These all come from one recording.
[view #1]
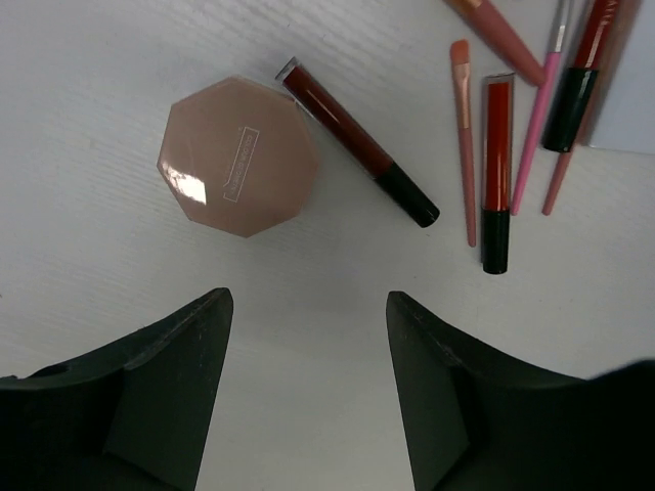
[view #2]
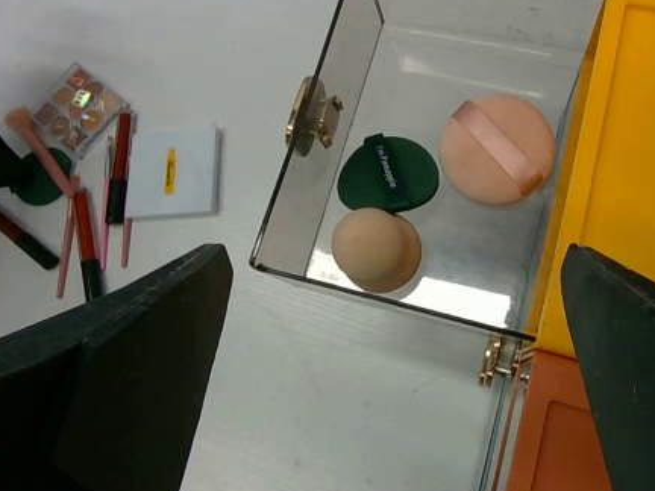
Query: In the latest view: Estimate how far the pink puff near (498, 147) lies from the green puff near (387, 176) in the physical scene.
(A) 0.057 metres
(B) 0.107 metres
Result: (A)
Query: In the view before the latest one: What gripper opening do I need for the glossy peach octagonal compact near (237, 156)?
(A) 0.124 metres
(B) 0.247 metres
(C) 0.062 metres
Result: (C)
